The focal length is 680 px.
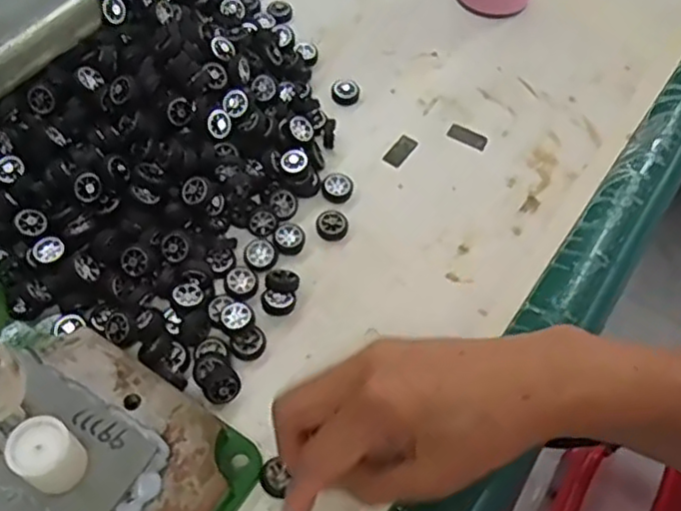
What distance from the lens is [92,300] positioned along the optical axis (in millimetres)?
378

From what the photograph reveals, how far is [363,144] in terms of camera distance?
46.7cm

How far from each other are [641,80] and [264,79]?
290mm

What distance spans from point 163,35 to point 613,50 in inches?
13.46

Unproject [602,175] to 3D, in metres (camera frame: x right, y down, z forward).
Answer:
(0.179, -0.055, 0.464)

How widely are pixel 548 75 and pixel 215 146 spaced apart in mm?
260

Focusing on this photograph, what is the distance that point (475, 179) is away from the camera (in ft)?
1.499

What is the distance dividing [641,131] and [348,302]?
259 millimetres

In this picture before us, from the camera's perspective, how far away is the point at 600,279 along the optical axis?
427 mm

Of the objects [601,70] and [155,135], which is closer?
[155,135]

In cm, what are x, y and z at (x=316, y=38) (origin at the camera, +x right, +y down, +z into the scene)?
(-1.9, -16.6, 51.7)

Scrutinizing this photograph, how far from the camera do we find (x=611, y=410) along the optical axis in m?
0.303

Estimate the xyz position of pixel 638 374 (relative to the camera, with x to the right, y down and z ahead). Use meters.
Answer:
(0.136, 0.054, 0.309)

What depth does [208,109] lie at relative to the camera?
41.1cm

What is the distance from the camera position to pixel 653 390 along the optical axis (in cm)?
30.5

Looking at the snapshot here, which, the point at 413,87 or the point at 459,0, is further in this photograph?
the point at 459,0

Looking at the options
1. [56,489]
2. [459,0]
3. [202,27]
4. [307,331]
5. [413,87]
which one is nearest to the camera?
[56,489]

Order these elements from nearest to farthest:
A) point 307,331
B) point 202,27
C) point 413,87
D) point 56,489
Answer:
point 56,489, point 307,331, point 202,27, point 413,87

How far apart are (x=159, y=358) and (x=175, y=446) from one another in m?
0.059

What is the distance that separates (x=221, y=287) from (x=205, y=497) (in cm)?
12.7

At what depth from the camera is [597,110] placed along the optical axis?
49.8 centimetres

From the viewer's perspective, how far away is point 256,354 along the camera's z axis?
0.376 m

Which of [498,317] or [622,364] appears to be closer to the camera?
[622,364]
